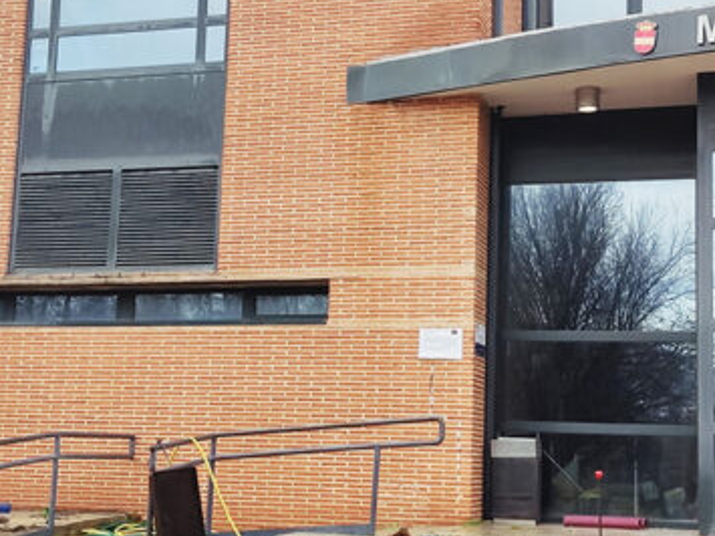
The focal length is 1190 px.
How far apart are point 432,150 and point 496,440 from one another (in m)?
2.84

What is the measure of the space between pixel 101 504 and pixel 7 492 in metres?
1.20

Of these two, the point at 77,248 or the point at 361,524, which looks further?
the point at 77,248

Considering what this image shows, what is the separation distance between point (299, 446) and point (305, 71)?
3743 mm

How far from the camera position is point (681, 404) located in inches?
438

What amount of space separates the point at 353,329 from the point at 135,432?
2.55 metres

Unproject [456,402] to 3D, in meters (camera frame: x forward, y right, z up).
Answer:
(10.91, 0.91, -1.23)

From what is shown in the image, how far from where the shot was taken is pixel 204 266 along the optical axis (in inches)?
478

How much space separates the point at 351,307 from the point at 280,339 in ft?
2.66

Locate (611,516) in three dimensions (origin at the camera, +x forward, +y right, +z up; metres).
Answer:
(10.92, 2.34, -2.29)

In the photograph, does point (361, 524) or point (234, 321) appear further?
point (234, 321)

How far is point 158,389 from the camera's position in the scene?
1209 cm

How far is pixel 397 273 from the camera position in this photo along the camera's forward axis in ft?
37.1

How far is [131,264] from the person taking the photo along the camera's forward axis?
41.0ft

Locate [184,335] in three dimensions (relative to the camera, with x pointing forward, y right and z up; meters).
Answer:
(12.10, -1.75, -0.68)

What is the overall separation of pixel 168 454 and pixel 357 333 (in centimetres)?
232

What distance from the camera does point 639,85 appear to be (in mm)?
11017

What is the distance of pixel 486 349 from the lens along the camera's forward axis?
11.5 m

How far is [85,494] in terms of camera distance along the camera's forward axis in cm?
1218

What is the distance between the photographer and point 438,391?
10994 mm
